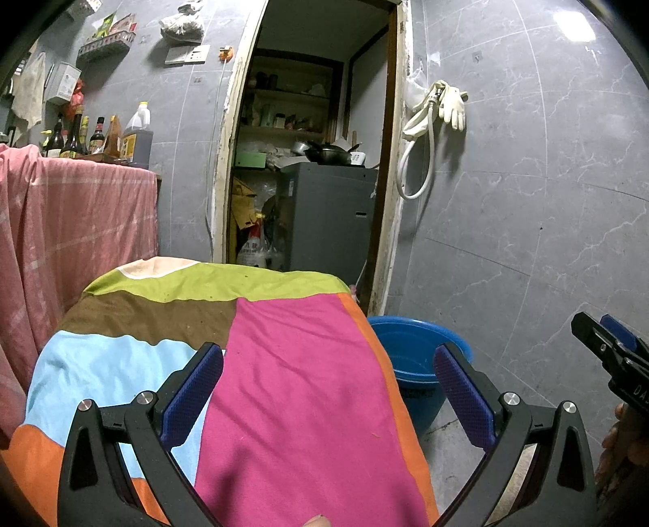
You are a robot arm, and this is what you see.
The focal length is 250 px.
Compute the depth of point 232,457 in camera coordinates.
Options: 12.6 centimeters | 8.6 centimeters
12.6 centimeters
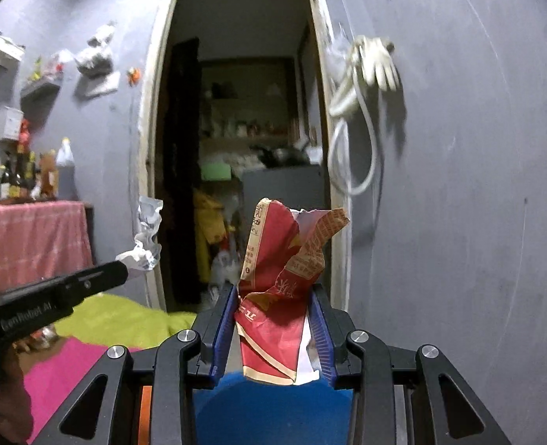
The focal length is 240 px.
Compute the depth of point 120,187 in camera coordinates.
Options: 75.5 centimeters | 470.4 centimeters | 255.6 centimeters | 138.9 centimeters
75.5 centimeters
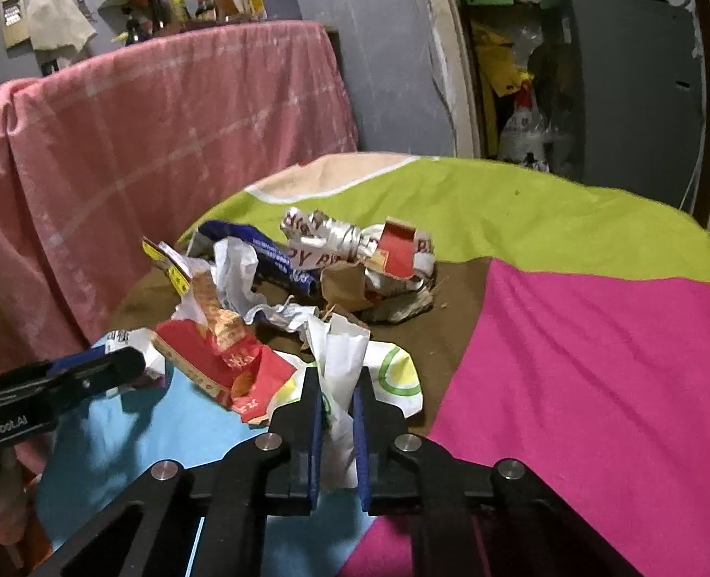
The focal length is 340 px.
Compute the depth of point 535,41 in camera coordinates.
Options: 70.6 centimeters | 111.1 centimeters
111.1 centimeters
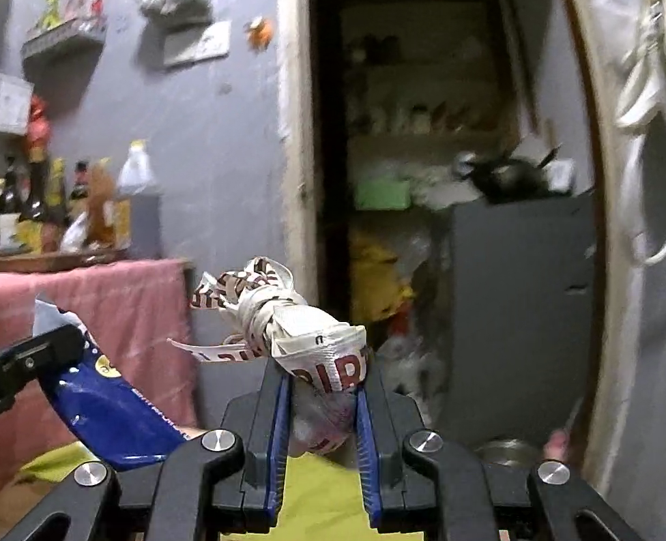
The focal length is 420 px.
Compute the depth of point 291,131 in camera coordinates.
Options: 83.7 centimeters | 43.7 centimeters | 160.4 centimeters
83.7 centimeters
